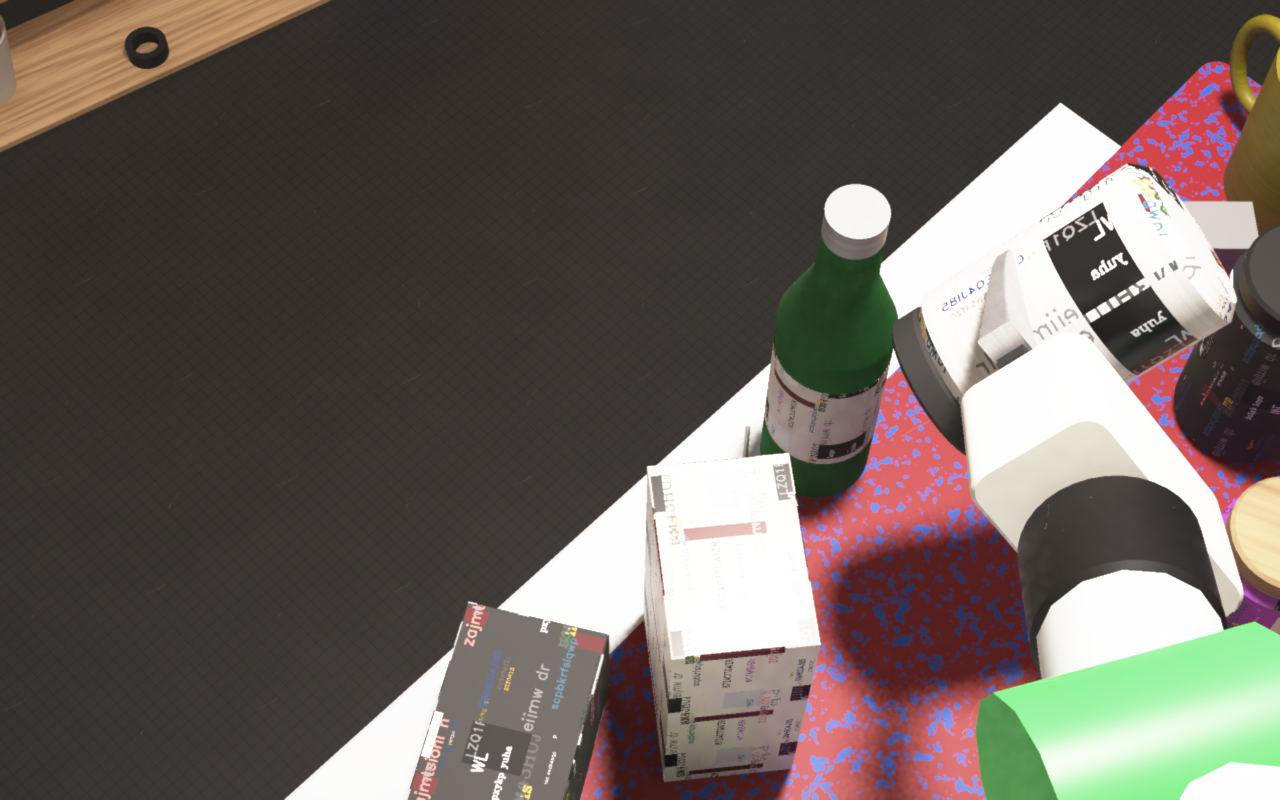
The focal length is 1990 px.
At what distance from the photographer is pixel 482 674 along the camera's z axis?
960mm

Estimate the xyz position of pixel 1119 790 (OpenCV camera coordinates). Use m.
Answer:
(0.140, 0.114, 0.583)

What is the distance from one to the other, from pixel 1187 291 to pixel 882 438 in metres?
0.308

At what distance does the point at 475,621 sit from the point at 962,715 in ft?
0.851

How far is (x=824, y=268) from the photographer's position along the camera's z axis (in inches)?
36.59

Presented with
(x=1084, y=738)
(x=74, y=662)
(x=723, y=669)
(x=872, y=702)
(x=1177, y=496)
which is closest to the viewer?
(x=1084, y=738)

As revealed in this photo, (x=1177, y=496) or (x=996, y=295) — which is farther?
(x=996, y=295)

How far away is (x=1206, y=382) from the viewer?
106.3cm

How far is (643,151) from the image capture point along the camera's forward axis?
2.331 meters

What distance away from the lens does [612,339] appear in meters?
2.205

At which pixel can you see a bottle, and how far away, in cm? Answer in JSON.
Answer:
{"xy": [833, 349], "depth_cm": 96.2}

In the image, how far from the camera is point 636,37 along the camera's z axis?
2414mm

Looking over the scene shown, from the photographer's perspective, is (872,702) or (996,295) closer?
(996,295)

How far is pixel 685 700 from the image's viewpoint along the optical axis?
0.912 meters

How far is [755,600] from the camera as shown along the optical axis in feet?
2.884

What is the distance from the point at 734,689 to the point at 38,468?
4.575 feet

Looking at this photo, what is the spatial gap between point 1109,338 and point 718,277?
1.419 m

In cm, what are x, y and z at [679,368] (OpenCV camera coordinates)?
(4.3, -3.5, 218.8)
